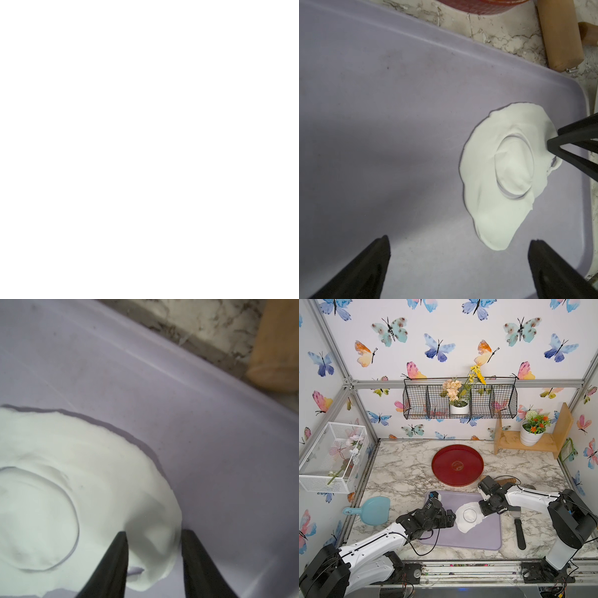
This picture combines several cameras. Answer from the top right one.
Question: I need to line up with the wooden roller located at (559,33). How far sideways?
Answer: That's 130 mm to the right.

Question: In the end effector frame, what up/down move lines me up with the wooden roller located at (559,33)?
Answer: 119 mm up relative to the gripper axis.

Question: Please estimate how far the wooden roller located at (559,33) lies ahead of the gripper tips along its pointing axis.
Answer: Around 196 mm forward.

